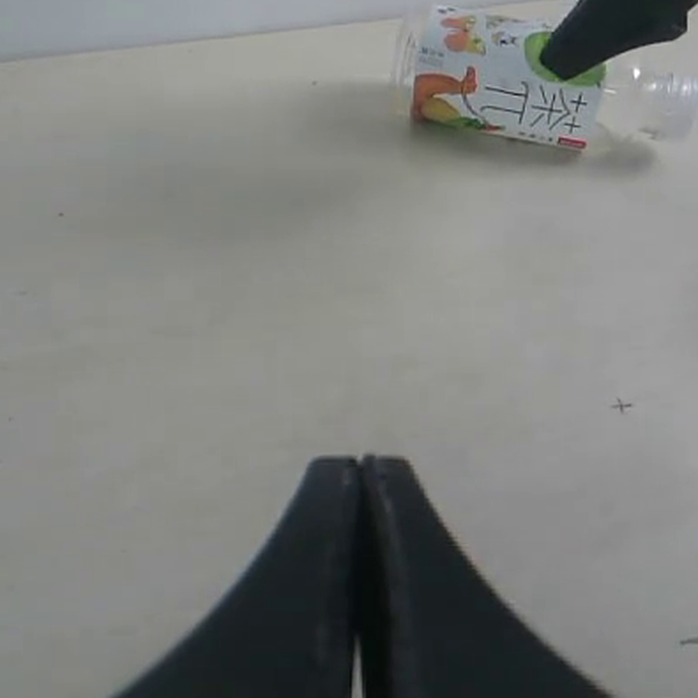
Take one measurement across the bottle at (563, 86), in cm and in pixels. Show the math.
Actual size ≈ 20.3 cm
Endpoints: (396, 54), (695, 112)
Size in the image = √((695 - 396)² + (112 - 54)²) = 305 px
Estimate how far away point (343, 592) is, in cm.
8.5
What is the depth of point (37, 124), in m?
0.517
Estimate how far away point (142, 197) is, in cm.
47.2
